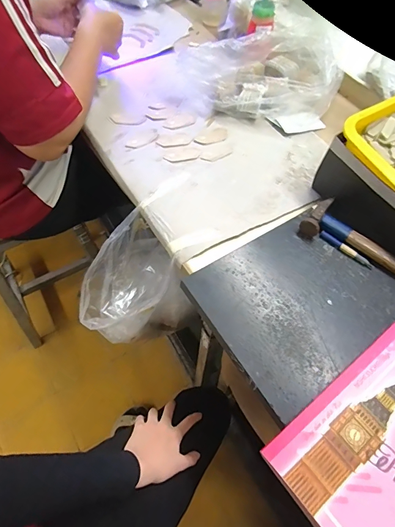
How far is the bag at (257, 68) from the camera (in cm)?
74.5
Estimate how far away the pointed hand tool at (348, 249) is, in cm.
53.5
